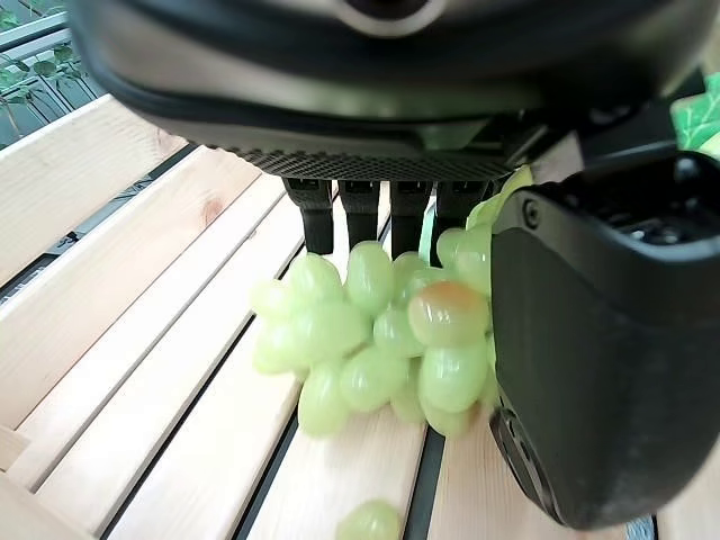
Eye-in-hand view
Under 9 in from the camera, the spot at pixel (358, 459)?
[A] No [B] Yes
[B] Yes
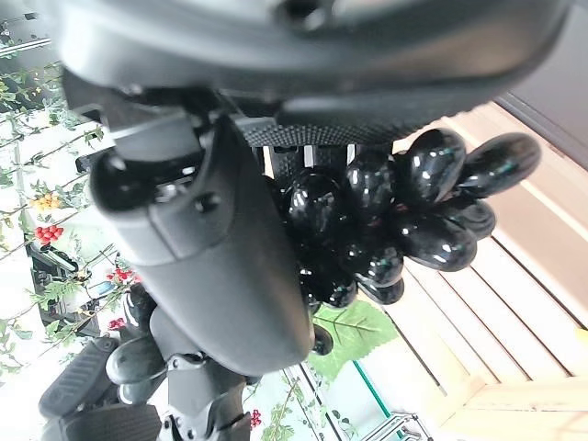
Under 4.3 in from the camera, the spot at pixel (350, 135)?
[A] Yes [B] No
[A] Yes
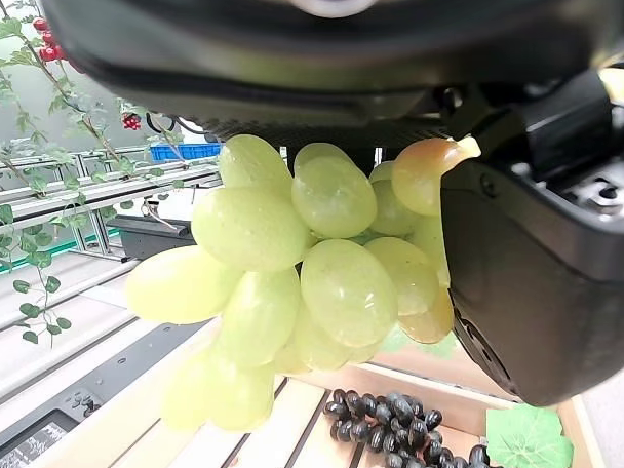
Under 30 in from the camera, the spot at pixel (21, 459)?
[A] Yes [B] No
[A] Yes
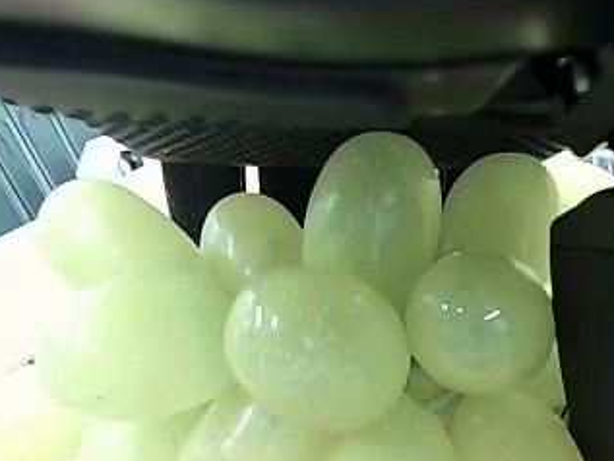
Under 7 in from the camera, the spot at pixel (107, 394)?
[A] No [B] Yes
[B] Yes
